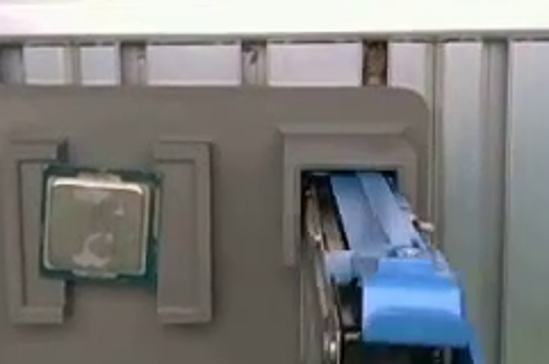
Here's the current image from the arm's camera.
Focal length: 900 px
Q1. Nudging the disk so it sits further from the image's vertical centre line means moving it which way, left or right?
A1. right

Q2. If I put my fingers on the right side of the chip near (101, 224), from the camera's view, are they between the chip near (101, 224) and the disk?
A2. yes

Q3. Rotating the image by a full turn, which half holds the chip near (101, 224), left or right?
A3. left

